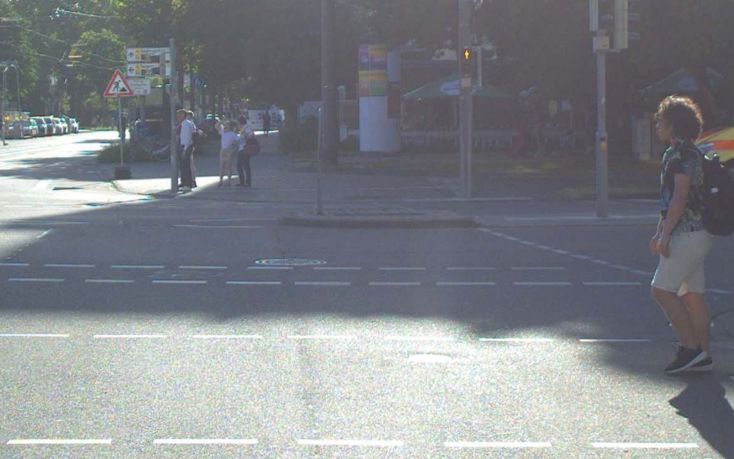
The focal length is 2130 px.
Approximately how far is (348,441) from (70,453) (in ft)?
4.58

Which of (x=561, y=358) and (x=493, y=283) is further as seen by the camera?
(x=493, y=283)

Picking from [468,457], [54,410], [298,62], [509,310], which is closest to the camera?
[468,457]

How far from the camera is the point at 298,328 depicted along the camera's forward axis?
54.1 feet

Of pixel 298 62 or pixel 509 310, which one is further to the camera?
pixel 298 62

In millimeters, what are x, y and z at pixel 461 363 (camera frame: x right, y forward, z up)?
(634, 14404, -900)

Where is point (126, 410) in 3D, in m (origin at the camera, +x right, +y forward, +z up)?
(-1.32, 11.73, -0.99)

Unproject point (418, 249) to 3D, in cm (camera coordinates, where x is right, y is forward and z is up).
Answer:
(61, 2536, -23)

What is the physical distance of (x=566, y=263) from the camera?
2343 cm

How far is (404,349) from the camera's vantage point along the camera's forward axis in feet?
49.6

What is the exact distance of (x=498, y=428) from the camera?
11.2 meters

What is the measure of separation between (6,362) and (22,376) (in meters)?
0.83

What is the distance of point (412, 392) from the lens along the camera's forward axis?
12717mm

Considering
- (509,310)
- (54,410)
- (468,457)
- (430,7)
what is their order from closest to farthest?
(468,457) → (54,410) → (509,310) → (430,7)

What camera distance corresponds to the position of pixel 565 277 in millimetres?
21679

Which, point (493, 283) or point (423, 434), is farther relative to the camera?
point (493, 283)

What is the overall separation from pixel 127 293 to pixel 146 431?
8698mm

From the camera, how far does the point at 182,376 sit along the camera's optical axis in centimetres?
1356

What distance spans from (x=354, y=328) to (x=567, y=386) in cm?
367

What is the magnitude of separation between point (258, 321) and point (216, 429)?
623 centimetres

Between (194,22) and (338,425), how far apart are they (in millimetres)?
67960

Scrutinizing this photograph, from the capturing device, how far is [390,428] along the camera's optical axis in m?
11.1

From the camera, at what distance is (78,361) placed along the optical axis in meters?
14.2
